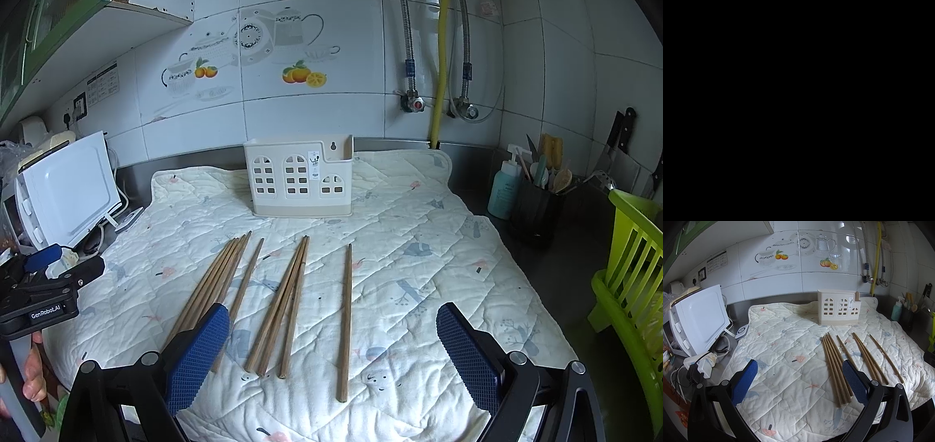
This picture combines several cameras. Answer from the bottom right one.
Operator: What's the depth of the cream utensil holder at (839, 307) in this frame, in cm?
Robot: 39.7 centimeters.
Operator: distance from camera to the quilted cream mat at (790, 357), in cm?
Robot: I'd estimate 29.3 centimeters.
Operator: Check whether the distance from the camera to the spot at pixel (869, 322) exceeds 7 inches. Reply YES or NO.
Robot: YES.
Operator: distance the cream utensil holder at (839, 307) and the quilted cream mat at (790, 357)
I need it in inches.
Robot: I get 10.6 inches.
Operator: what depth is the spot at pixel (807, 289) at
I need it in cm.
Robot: Around 52.7 centimeters.
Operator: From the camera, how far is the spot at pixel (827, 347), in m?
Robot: Its depth is about 0.313 meters.
